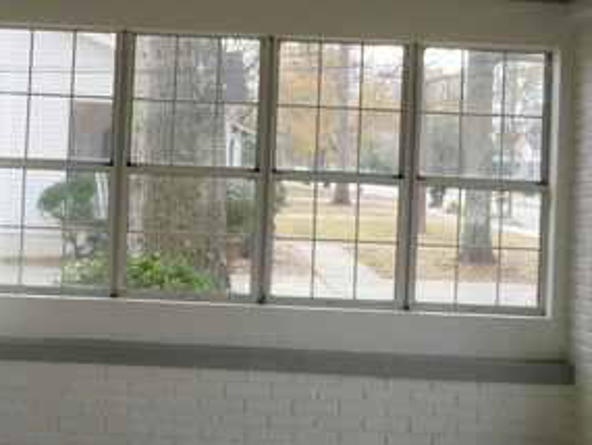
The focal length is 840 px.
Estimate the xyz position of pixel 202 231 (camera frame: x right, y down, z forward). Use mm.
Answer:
(-512, 48, 4554)

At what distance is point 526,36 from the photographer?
460 centimetres

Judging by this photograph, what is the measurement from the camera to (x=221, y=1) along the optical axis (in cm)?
436

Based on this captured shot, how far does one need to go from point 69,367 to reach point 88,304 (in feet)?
1.08

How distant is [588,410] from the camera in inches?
178

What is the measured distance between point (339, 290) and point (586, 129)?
1524 millimetres

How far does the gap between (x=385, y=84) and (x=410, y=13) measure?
40 centimetres

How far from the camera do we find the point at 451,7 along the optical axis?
4.52m

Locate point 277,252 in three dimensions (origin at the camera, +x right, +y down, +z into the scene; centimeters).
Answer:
(-11, 16, 461)

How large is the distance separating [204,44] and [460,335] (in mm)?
2062

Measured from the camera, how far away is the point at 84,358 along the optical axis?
4.33 metres

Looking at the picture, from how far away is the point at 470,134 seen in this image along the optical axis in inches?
185

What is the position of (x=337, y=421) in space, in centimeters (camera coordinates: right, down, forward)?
(20, 102, 454)

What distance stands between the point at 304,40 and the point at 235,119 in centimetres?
57

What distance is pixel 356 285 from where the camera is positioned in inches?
184

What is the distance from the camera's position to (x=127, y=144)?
443 centimetres

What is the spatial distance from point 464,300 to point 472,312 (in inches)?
3.1

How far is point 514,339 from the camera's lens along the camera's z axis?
185 inches
